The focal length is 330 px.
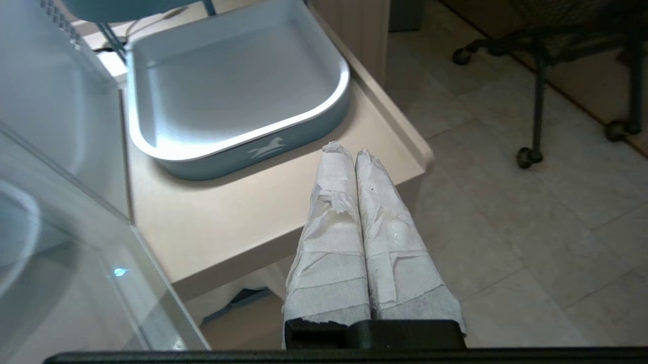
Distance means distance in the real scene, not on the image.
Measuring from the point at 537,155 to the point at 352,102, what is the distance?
125.6 centimetres

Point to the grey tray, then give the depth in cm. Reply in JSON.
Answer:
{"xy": [237, 146], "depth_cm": 46.4}

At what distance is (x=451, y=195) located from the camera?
1477mm

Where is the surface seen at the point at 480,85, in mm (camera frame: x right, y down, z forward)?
(854, -542, 1819)

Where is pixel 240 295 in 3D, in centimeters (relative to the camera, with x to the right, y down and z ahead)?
(-22.2, 29.1, 84.7)

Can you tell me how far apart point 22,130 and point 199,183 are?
0.702 feet

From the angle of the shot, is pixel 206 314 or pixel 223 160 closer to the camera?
pixel 223 160

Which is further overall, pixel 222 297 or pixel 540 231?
pixel 540 231

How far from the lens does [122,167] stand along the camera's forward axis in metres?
0.507

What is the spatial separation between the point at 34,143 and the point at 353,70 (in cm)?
44.4

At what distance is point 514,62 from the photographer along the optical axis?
1896 millimetres

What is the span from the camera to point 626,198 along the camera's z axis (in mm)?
1404

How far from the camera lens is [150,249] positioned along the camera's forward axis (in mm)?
443

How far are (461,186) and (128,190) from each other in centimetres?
136.2

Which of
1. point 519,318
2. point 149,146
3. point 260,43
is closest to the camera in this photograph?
point 149,146

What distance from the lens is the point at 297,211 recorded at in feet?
1.493

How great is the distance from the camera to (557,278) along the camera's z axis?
4.134 feet

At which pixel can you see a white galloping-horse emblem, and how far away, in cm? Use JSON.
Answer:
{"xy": [266, 148], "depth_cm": 49.1}

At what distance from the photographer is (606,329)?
3.794 feet
